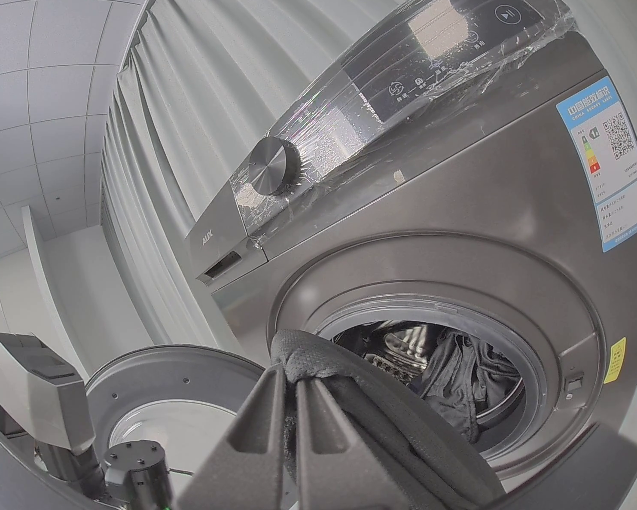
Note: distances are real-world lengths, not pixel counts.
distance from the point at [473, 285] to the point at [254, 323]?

0.314 m

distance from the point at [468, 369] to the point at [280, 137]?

0.470 m

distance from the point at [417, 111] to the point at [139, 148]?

1.758 m

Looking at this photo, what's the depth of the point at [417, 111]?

0.135 m

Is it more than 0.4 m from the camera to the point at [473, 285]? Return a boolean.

false

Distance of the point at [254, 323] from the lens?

0.356 m

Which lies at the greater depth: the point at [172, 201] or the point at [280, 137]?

the point at [172, 201]

